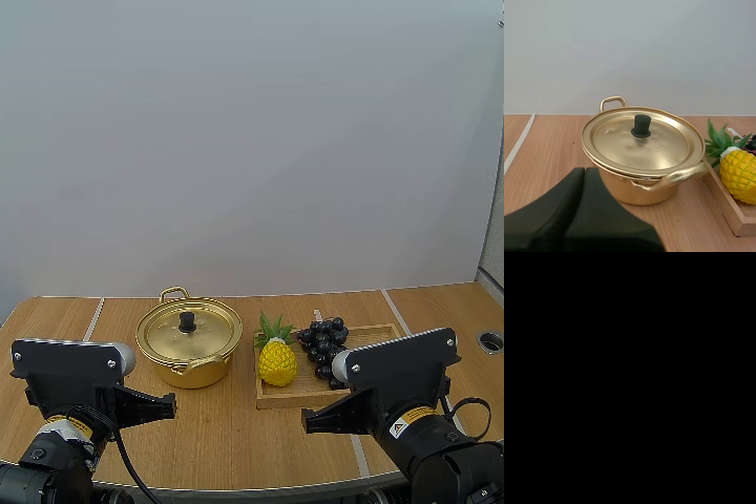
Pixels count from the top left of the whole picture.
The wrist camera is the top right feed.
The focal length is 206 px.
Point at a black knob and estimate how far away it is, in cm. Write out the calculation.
Position in the image: (641, 126)
Endpoints: (640, 137), (641, 114)
Apparent span = √((641 - 640)² + (137 - 114)²) = 23 px
True span ≈ 3.2 cm
Distance = focal length · true span / apparent span = 206 · 3.2 / 23 = 28.7 cm
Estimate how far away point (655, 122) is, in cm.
32.7
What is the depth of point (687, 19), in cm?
39.6
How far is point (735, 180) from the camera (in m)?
0.253
